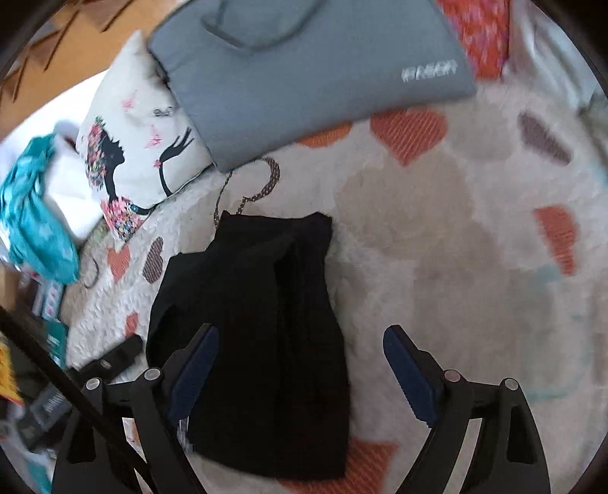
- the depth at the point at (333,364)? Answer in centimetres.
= 13.4
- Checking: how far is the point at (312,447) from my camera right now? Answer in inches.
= 4.3
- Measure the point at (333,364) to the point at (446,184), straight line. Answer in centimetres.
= 16.2
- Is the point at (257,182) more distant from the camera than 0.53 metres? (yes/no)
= no
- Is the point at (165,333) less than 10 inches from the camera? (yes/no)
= yes
